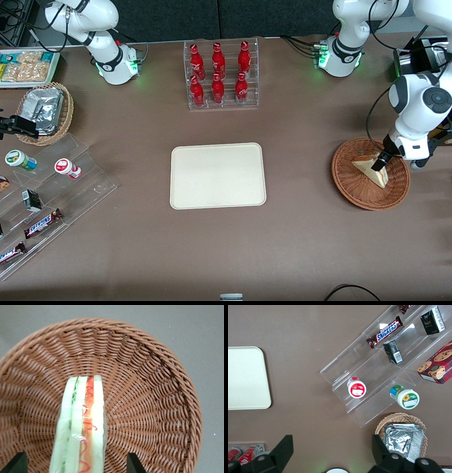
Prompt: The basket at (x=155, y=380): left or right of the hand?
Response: Right.

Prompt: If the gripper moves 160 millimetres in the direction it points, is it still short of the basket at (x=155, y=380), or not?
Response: Nope.

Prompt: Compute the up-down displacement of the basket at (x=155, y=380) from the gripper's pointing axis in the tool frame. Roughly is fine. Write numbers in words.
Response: Sixty-seven millimetres up.

